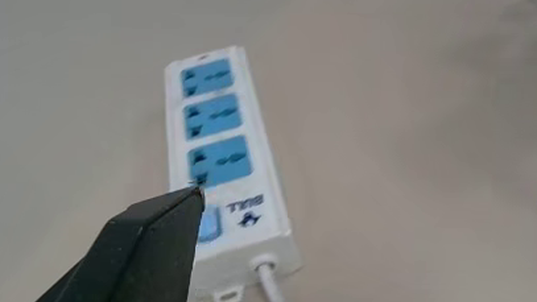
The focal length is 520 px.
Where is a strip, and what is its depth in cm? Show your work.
Position in the image: (222, 153)
Endpoints: (171, 185), (273, 158)
Span in the image = √((273 - 171)² + (185 - 158)²) = 106 px
Actual span ≈ 5.7 cm
Depth = focal length × actual span / span in the image = 520 × 5.7 / 106 = 28.0 cm
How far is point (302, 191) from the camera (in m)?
0.308
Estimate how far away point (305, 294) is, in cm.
26.0
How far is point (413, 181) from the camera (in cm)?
30.1
